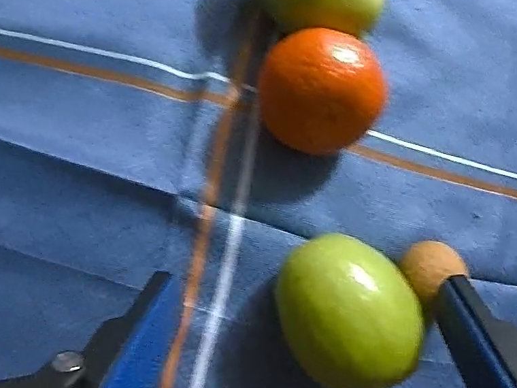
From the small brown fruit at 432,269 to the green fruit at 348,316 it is 4 cm.
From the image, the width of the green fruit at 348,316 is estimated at 4 cm.
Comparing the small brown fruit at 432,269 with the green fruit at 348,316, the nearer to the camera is the green fruit.
